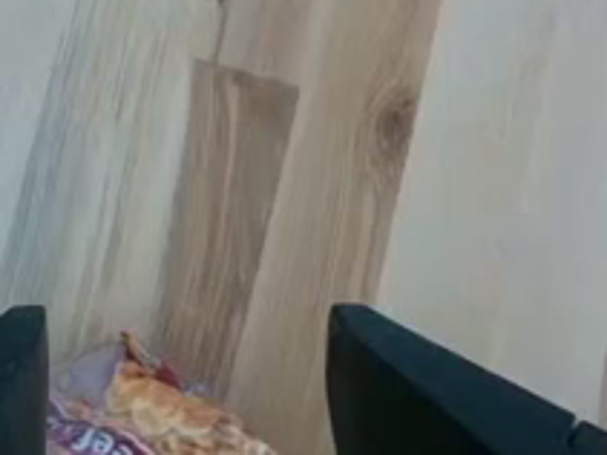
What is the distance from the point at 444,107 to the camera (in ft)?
1.180

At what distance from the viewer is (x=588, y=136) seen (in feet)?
1.228

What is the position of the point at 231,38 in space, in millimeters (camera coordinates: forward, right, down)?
(339, -27, -69)

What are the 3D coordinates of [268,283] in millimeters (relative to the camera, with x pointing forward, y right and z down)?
(337, -14, 20)

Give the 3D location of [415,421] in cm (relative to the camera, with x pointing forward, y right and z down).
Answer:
(8.6, 0.9, 1.7)

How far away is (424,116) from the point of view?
0.357m

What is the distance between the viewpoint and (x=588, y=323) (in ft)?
1.212

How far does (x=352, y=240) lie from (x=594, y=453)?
27.1 centimetres

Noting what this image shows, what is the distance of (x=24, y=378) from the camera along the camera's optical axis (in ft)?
0.277

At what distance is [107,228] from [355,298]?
9.2 cm

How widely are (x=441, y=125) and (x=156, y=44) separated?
0.109m

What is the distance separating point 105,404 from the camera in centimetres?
28.6

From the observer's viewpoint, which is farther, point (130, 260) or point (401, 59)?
point (401, 59)

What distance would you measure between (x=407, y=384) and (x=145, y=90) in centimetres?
25.8

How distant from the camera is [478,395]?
0.086 metres

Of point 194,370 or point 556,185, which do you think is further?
point 556,185

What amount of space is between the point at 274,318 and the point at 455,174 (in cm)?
8.6

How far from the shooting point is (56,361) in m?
0.315

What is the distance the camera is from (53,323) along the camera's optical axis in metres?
0.315

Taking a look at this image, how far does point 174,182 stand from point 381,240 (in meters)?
0.078

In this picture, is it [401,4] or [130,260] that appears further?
[401,4]
